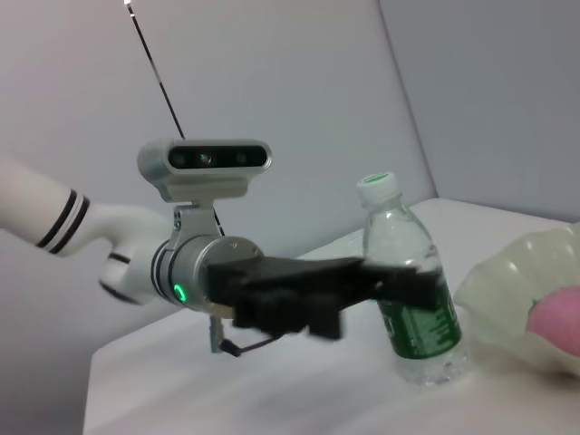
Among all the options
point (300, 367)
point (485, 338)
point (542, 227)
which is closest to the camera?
point (485, 338)

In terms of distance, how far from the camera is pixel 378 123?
0.895 m

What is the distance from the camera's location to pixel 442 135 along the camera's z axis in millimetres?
843

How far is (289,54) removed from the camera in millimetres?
841

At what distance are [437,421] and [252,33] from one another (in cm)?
61.6

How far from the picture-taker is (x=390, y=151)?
0.909 m

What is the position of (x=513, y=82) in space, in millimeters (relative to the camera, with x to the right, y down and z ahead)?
(261, -164, 664)

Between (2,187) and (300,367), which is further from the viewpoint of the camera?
(300,367)

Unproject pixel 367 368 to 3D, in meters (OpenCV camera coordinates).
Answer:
(0.067, 0.139, 0.511)

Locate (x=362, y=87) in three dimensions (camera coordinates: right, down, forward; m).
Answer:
(0.106, -0.210, 0.877)

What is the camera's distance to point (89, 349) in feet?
2.693

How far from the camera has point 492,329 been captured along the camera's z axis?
0.440 m

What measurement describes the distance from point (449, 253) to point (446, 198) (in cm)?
23.2

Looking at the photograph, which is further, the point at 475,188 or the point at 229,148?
the point at 475,188

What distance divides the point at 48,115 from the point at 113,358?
344 millimetres

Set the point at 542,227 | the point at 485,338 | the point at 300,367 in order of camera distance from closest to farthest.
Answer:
the point at 485,338, the point at 300,367, the point at 542,227

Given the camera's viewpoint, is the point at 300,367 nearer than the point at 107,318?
Yes

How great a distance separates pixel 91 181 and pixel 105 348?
0.786ft

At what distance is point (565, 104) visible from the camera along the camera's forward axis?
1.987 feet

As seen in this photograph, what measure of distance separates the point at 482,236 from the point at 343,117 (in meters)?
0.299

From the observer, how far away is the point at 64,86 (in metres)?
0.763

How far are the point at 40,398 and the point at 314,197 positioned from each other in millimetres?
511

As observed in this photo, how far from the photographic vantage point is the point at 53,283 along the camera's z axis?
0.792 meters
